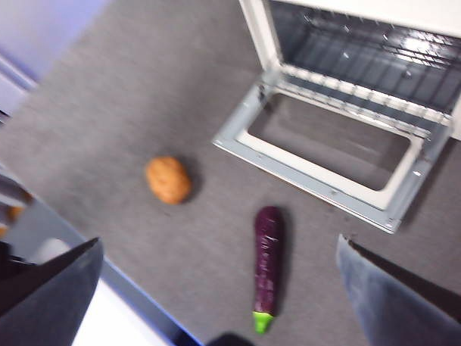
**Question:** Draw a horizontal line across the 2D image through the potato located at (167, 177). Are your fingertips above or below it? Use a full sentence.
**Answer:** The fingertips appear below the potato located at (167, 177) in the 2D image.

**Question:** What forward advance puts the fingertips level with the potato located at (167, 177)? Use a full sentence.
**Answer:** Depth-wise, along the approach, the potato located at (167, 177) lies in front of the fingers by 0.396 meters.

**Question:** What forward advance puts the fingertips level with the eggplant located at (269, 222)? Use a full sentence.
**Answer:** Depth-wise, along the approach, the eggplant located at (269, 222) lies in front of the fingers by 0.317 meters.

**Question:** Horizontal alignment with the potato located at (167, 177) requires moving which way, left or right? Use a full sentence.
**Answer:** Compared with the jaws, the potato located at (167, 177) is off to the left.

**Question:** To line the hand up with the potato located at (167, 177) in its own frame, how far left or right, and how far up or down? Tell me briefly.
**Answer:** Move 0.090 meters to the left and 0.117 meters down.

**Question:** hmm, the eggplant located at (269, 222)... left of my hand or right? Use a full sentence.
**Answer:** Horizontally, the eggplant located at (269, 222) is offset from the gripper to the right.

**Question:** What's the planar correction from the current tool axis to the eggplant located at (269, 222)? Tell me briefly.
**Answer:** It's 0.063 meters to the right and 0.155 meters down.

